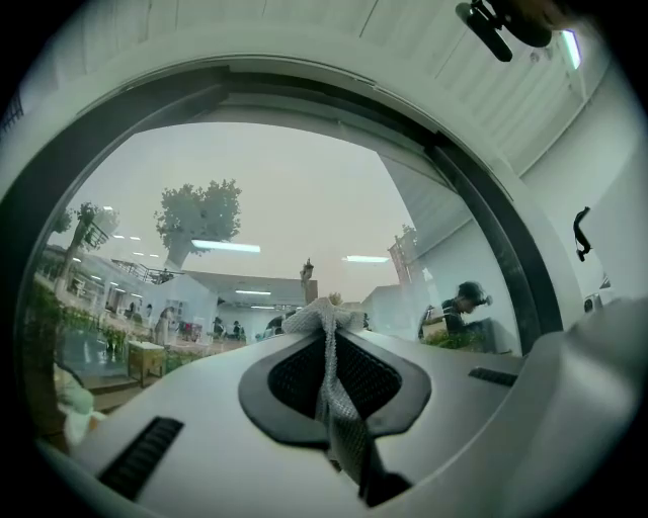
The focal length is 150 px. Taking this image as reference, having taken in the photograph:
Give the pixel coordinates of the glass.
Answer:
[303,201]

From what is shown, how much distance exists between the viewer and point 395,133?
3.027ft

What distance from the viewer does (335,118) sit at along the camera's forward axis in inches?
34.08

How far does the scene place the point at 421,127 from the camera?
2.799 feet

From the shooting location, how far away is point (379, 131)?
3.023 feet

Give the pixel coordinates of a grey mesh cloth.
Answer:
(327, 333)

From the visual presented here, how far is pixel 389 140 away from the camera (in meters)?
0.97

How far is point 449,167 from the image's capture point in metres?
0.84

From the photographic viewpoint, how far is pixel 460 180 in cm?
77.4
